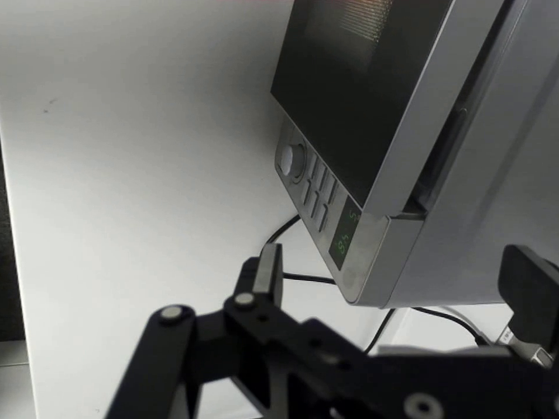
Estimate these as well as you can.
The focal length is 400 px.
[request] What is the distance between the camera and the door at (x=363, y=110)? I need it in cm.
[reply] Approx. 24.5 centimeters
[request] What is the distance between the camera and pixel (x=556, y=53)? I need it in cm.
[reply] Approx. 20.1 centimeters
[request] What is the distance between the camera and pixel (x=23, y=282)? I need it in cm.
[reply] Approx. 49.1 centimeters
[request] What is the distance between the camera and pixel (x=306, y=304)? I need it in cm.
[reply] Approx. 62.8 centimeters
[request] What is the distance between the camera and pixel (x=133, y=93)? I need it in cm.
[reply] Approx. 40.7 centimeters
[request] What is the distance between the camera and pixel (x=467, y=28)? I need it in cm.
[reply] Approx. 18.8 centimeters
